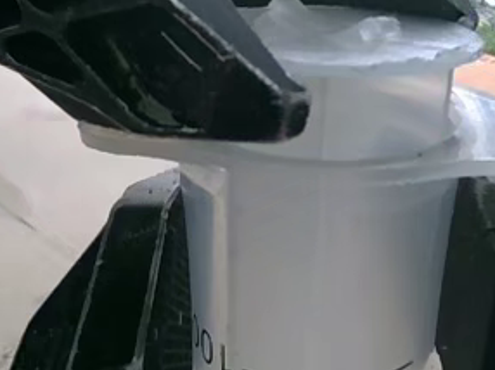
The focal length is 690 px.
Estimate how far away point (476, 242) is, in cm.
7.6
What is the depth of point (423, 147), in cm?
7.6
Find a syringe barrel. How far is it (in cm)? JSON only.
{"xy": [314, 256], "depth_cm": 7.8}
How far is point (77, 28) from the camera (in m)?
0.069
